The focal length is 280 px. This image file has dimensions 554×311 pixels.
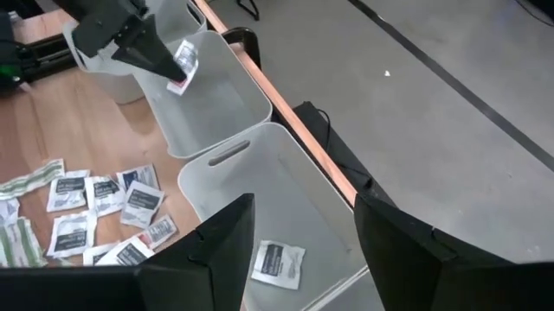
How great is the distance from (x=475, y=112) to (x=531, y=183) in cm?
43.6

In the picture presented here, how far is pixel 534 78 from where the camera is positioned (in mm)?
1627

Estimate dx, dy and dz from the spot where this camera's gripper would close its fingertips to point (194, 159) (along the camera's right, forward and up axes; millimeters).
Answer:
(-112, 211, 15)

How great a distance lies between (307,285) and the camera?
0.322 m

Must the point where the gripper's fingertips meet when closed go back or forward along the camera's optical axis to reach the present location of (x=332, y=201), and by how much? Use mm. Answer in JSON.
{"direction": "forward", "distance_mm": 201}

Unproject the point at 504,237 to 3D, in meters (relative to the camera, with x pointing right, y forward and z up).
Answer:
(0.949, 1.185, -0.349)

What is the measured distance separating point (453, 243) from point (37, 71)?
2.088 ft

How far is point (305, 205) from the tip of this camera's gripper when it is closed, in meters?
0.265

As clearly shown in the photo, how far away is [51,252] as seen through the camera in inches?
13.41

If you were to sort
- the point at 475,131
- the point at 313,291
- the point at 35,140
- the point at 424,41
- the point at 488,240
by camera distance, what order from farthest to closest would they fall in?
the point at 424,41 > the point at 475,131 > the point at 488,240 > the point at 35,140 > the point at 313,291

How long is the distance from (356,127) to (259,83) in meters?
1.086

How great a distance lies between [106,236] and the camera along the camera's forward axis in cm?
35.3

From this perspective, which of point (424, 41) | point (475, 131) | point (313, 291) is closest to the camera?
point (313, 291)

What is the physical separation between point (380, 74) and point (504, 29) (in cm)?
98.2

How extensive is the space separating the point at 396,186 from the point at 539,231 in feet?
2.034

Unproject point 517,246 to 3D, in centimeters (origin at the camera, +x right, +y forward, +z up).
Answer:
(98.7, 116.5, -38.3)

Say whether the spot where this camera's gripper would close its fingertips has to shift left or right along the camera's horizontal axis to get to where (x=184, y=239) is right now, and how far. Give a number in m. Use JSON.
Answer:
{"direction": "left", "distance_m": 0.035}

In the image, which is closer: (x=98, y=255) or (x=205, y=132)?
(x=98, y=255)

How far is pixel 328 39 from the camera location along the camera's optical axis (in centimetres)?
178.6

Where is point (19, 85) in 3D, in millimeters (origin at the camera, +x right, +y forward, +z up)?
(-432, 453, 116)

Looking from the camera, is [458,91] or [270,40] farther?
[270,40]

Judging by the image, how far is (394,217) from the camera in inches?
3.21

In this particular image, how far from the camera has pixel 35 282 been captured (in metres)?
0.034

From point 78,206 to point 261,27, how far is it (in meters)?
1.745

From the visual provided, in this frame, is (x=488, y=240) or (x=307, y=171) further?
(x=488, y=240)

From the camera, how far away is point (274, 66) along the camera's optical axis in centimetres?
166.6

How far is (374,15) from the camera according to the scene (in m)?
1.909
